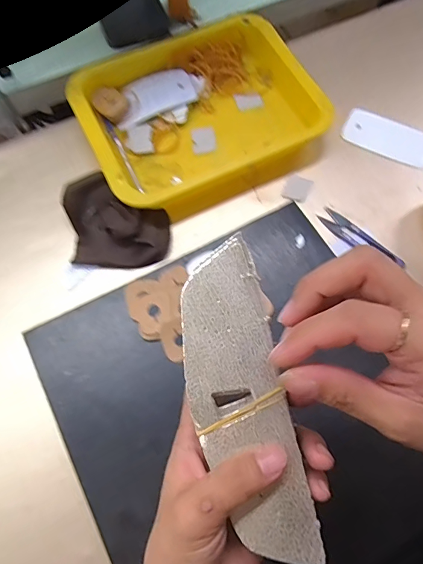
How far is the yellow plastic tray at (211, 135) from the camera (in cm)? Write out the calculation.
Opposite edges: (97, 161), (307, 71)
Actual size ≈ 25.9 cm
Apparent size = √((307 - 97)² + (161 - 71)²) = 228 px
Focal length ≈ 420 px
Depth = focal length · actual size / apparent size = 420 · 25.9 / 228 = 47.7 cm
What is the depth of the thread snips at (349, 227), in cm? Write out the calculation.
Opposite edges: (325, 210), (405, 267)
Actual size ≈ 10.3 cm
Apparent size = √((405 - 325)² + (267 - 210)²) = 98 px
Depth = focal length · actual size / apparent size = 420 · 10.3 / 98 = 44.1 cm
